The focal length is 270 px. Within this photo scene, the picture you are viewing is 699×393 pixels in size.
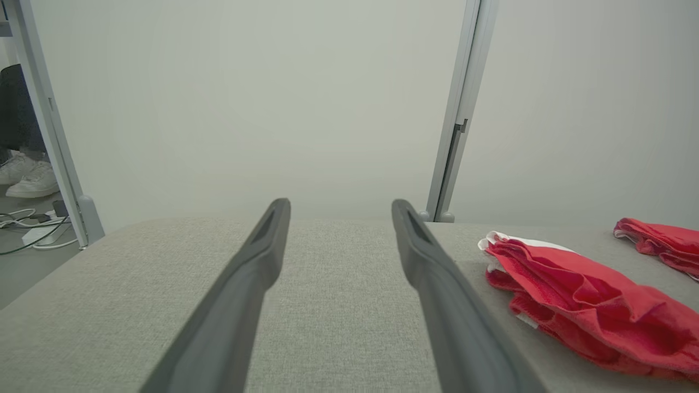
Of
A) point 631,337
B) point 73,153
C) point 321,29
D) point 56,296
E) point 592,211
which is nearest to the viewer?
point 631,337

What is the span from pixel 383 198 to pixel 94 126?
76.2cm

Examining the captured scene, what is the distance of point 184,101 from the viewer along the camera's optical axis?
624 mm

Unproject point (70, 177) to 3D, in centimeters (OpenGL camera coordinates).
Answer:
(-77.1, 3.5, -70.2)

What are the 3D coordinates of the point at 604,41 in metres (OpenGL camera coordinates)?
(0.582, 0.341, -0.581)

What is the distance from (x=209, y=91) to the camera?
2.025 ft

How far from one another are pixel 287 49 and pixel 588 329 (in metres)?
0.654

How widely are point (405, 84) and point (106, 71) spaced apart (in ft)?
2.286

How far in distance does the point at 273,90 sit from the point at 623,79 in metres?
0.839

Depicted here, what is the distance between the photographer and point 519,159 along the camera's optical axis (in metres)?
0.694

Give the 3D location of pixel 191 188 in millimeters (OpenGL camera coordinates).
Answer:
(-426, 6, -715)

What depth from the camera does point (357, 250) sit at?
0.359 metres

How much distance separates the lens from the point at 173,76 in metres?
0.602

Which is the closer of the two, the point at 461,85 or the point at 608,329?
the point at 608,329

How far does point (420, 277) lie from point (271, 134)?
0.643 metres

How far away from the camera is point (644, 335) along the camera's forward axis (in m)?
0.183

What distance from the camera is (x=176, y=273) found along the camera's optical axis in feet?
0.999

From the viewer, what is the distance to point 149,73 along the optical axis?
0.598 m

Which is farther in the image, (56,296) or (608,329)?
(56,296)

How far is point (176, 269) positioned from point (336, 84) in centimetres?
48.7

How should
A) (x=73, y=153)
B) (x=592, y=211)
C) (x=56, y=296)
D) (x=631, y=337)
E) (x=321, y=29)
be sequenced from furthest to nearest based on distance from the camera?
1. (x=592, y=211)
2. (x=73, y=153)
3. (x=321, y=29)
4. (x=56, y=296)
5. (x=631, y=337)

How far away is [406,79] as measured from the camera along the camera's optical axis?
0.614 meters

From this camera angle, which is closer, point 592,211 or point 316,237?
point 316,237
